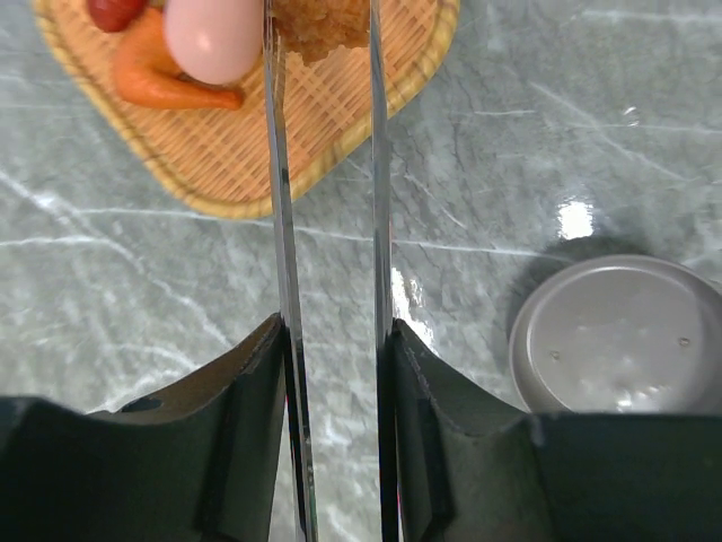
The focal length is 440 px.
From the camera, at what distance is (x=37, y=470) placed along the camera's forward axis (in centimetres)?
3.7

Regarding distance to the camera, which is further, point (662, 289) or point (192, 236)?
point (192, 236)

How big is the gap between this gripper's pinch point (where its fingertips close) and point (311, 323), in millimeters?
141

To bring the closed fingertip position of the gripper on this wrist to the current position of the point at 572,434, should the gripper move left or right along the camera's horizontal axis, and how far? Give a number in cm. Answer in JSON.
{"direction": "right", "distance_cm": 2.2}

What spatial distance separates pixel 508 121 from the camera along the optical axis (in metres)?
0.24

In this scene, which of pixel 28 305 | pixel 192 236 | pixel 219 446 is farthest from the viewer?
pixel 28 305

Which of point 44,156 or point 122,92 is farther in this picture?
point 44,156

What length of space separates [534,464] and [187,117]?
268mm

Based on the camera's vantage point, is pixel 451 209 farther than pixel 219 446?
Yes

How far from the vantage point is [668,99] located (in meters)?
0.22

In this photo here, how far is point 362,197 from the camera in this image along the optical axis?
0.26 meters

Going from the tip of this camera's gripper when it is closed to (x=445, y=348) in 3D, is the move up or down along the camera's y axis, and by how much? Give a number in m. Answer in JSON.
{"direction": "down", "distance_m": 0.029}

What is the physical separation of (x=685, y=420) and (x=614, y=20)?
25.4cm

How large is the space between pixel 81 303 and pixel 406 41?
27.8 centimetres

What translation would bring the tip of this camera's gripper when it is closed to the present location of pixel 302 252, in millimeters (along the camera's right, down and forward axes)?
(-29, -31, 127)

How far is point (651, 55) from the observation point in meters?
0.22

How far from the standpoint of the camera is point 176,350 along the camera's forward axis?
0.31 m

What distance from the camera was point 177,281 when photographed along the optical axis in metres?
0.30

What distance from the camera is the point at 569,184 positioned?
0.24 metres

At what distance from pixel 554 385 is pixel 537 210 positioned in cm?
10.4

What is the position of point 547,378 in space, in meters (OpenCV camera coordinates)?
(0.112, 0.062, 0.261)

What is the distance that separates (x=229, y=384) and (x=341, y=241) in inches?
7.44

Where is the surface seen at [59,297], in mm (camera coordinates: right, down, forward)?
(-216, 17, 315)

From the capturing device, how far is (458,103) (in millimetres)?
241

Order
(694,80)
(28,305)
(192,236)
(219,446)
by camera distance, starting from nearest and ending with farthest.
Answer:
1. (219,446)
2. (694,80)
3. (192,236)
4. (28,305)

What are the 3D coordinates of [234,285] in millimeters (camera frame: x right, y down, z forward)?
(-82, 7, 290)

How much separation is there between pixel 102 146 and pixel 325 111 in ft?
0.50
